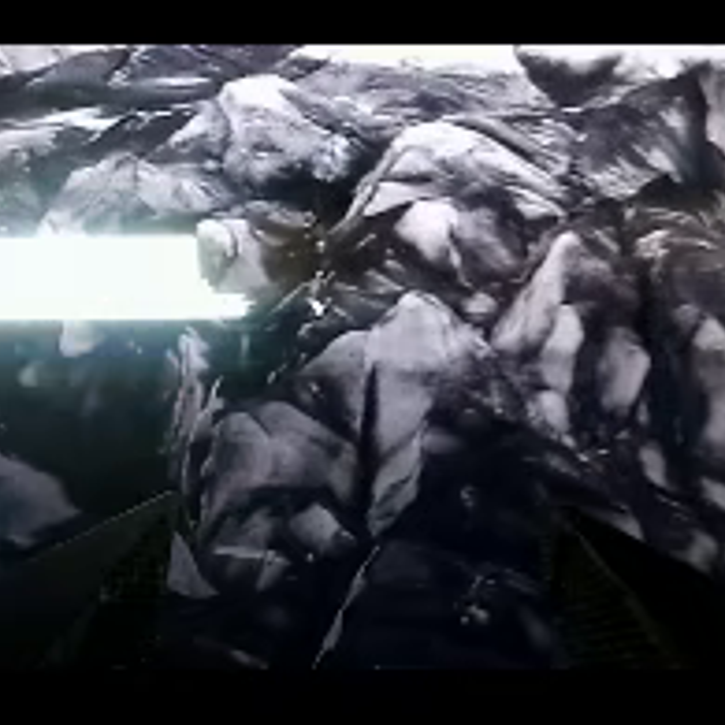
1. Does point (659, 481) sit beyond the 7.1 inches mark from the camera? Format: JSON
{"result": true}
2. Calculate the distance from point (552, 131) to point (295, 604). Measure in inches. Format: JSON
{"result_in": 8.5}
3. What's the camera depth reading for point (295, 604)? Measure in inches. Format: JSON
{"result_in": 14.7}
